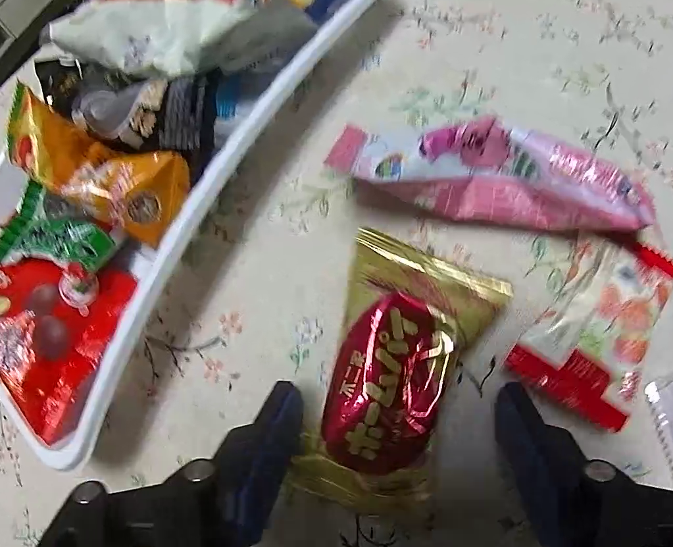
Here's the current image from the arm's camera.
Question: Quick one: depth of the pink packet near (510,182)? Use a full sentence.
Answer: The pink packet near (510,182) is at a depth of 12.6 centimeters.

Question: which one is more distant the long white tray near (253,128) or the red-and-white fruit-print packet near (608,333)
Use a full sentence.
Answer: Given the long white tray near (253,128) and the red-and-white fruit-print packet near (608,333), the farther one from the lens is the long white tray.

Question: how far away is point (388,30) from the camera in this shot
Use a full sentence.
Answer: The estimated depth of point (388,30) from the camera is 18.2 centimeters.

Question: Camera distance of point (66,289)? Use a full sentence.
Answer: The camera sees point (66,289) at a depth of 14.3 centimeters.

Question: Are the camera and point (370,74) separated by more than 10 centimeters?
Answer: yes

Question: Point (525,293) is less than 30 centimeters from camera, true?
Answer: yes

